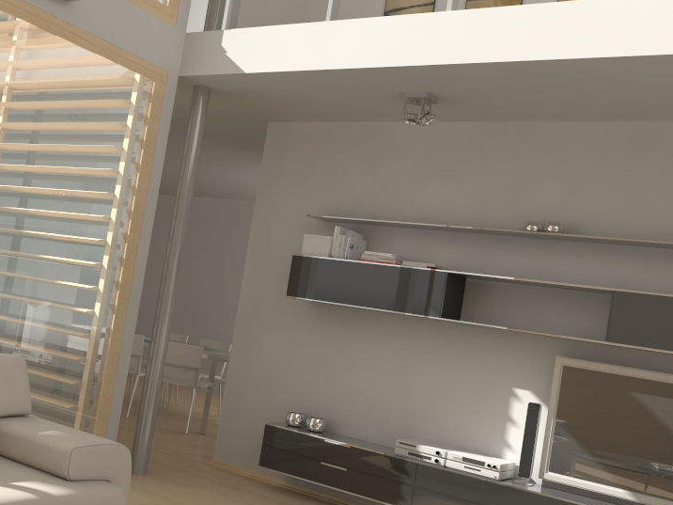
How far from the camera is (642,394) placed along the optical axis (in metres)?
4.74

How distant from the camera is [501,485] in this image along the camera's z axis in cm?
486

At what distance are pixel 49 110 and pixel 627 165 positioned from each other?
342 cm

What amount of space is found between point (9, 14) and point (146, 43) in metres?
1.02

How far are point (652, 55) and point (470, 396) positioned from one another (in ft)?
7.79

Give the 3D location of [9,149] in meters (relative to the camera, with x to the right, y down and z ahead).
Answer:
(-1.81, -0.57, 4.57)

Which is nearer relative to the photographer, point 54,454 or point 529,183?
point 54,454

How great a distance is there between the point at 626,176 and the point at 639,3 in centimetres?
127

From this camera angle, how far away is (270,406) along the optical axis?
20.2 feet

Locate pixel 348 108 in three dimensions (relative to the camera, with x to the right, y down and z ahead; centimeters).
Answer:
(8, -99, 580)

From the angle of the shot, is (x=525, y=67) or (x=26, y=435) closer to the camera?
(x=26, y=435)

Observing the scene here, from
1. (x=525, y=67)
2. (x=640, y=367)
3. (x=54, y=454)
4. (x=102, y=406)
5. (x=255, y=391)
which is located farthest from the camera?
(x=255, y=391)

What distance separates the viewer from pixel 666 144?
4.98 meters

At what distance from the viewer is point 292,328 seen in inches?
242

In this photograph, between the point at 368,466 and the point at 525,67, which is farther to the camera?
the point at 368,466

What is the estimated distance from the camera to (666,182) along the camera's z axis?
494 centimetres

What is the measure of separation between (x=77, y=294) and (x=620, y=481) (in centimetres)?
336

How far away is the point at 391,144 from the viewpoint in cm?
595

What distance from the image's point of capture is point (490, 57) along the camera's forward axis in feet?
14.6

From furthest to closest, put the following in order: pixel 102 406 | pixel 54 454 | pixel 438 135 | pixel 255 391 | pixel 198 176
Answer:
1. pixel 198 176
2. pixel 255 391
3. pixel 438 135
4. pixel 102 406
5. pixel 54 454

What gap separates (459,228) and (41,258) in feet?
8.44

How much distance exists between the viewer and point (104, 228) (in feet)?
17.0

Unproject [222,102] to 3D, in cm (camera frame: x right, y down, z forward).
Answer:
(-84, -111, 616)
